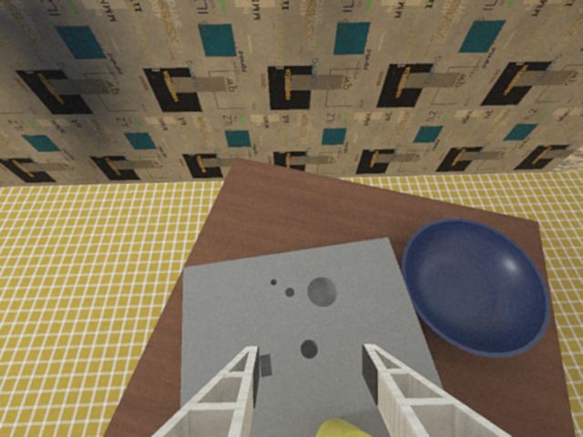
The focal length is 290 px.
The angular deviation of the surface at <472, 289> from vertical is 90°.
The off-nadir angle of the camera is 30°.
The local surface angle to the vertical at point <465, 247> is 50°.
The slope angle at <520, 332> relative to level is 58°.
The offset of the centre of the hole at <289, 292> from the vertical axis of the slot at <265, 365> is 2 in.
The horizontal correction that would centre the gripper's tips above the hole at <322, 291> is 2 in.
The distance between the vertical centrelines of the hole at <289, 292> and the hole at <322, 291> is 1 in.
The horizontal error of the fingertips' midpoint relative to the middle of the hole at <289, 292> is 2 in.
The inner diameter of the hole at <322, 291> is 1 in.
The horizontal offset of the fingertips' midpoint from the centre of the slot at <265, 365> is 1 in.
